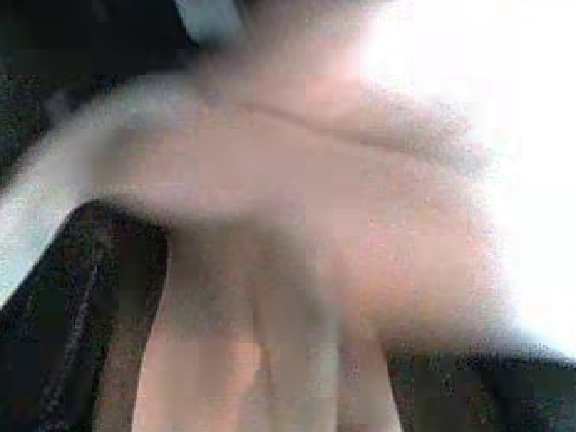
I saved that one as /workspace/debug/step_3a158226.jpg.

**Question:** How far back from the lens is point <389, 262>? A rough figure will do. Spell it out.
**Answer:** three inches

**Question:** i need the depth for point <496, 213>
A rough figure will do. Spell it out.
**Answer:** three inches

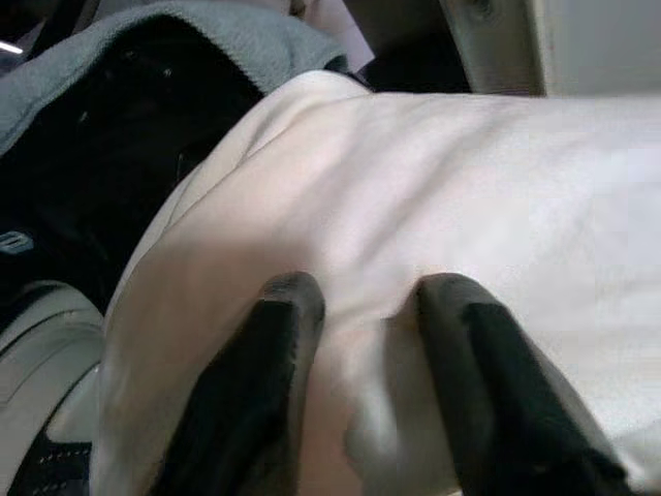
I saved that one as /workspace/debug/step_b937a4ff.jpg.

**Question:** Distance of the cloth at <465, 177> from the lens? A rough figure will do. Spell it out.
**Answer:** five inches

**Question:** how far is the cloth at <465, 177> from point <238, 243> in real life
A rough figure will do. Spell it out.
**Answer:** three inches

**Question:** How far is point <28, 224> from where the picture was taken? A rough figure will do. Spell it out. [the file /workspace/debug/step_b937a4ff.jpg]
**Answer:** eight inches

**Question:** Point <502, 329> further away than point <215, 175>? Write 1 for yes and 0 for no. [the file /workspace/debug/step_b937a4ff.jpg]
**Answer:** 0

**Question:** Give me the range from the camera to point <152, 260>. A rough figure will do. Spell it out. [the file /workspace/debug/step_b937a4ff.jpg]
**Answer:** six inches

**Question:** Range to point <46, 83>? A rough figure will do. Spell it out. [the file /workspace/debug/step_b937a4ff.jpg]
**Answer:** six inches

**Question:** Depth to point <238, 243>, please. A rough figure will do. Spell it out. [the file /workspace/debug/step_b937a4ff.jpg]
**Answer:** five inches

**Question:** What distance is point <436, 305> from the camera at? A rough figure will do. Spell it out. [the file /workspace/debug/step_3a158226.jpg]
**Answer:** three inches

